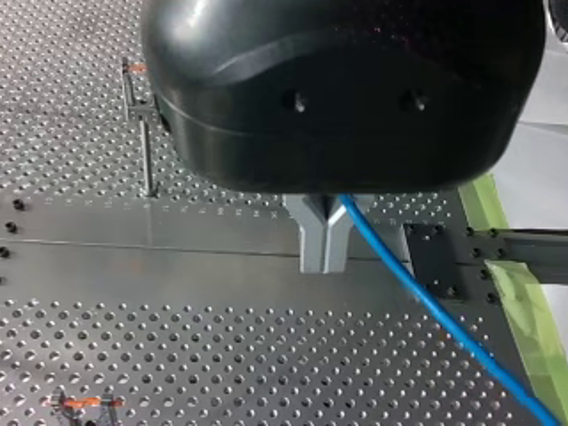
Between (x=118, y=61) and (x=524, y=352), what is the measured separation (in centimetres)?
61.3

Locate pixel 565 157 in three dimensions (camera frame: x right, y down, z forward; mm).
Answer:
(401, -79, 776)

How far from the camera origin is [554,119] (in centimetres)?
82.8

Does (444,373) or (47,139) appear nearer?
(444,373)

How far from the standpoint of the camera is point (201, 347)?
492mm

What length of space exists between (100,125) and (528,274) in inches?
20.99

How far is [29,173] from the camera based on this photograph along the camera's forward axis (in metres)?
0.592

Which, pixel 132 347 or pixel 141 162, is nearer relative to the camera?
pixel 132 347

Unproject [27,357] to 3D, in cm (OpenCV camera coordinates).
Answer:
(-22.2, 12.6, 46.5)

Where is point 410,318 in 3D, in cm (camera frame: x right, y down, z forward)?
(12.9, 10.8, 54.7)

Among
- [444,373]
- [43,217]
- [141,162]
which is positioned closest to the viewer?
[444,373]

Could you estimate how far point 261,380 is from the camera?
48.1cm

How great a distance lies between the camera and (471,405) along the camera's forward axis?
492 mm

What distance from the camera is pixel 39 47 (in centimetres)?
72.9

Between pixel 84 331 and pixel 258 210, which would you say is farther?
pixel 258 210

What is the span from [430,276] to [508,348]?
4.14 inches

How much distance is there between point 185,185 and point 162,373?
227 millimetres

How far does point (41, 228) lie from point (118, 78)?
0.829 ft

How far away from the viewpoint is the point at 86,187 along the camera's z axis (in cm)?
59.3

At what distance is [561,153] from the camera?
2.557 feet

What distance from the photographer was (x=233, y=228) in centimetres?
58.9

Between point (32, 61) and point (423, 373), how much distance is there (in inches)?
24.04

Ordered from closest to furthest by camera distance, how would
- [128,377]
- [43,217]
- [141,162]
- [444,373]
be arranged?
[128,377] < [444,373] < [43,217] < [141,162]
